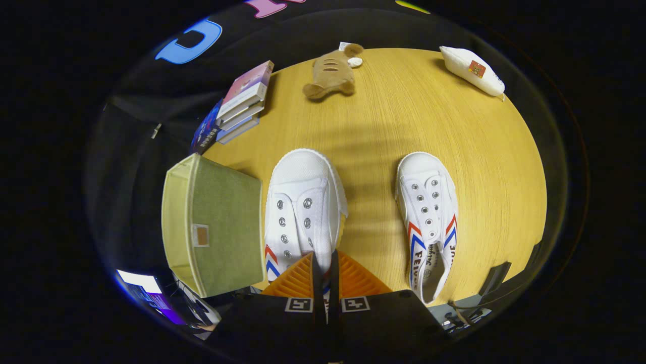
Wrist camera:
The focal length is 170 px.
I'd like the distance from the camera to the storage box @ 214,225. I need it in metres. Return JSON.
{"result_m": 0.216}
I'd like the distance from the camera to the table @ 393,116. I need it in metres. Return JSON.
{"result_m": 0.276}
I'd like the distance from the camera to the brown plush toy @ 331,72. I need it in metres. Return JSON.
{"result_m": 0.285}
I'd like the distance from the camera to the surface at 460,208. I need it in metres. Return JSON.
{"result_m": 0.201}
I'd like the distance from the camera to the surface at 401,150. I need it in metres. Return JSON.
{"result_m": 0.259}
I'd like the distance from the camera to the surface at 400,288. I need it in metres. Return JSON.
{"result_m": 0.209}
